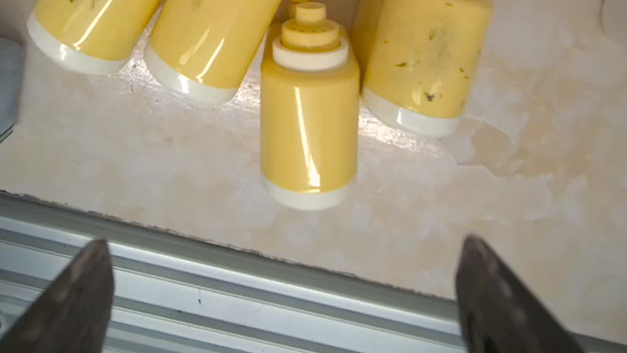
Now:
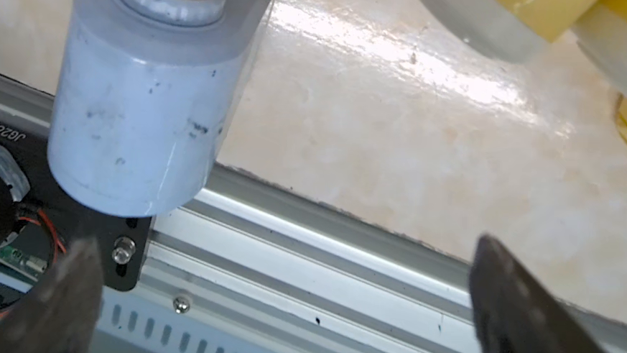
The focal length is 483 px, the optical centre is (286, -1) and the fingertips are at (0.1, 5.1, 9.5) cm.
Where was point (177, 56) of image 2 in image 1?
out of view
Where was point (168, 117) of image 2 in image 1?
out of view
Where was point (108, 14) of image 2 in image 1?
out of view
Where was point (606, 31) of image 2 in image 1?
[149, 53]
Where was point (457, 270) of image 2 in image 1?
[198, 249]
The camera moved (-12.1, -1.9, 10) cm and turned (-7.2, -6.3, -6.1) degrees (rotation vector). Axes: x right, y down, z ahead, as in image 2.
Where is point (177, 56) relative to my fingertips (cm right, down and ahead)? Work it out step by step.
Match in image 1: out of view, so can't triangulate
Depth by eye ≈ 13.3 cm
Right of the camera = (x - centre x) · depth / focal length = (177 - 286) · 13.3 / 483 = -3.0 cm
Down from the camera = (y - centre y) · depth / focal length = (56 - (-1)) · 13.3 / 483 = 1.6 cm
From the fingertips = (right, down, depth) - fingertips = (-3.0, 1.6, 13.3) - (0.1, 5.1, 9.5) = (-3.1, -3.5, 3.8) cm
Would the fingertips close on that exact spot? no
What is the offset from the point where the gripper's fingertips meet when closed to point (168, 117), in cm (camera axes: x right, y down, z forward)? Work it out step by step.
Match in image 1: out of view, so can't triangulate
Depth by eye ≈ 13.6 cm
Right of the camera ≈ -3.3 cm
Down from the camera ≈ 3.1 cm
From the fingertips = (right, down, depth) - fingertips = (-3.3, 3.1, 13.6) - (0.1, 5.1, 9.5) = (-3.4, -2.0, 4.1) cm
Would the fingertips close on that exact spot? no
